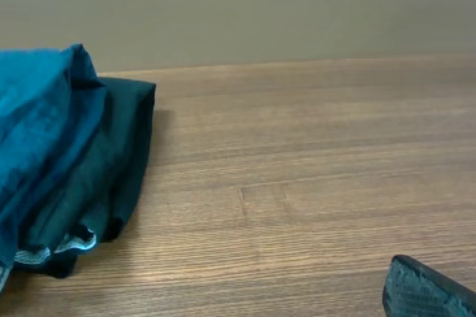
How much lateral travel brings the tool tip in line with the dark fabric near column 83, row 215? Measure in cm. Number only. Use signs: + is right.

-6.8

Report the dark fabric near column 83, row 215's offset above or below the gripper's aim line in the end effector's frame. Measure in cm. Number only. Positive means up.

-10.8

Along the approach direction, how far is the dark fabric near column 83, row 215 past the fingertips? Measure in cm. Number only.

16.0

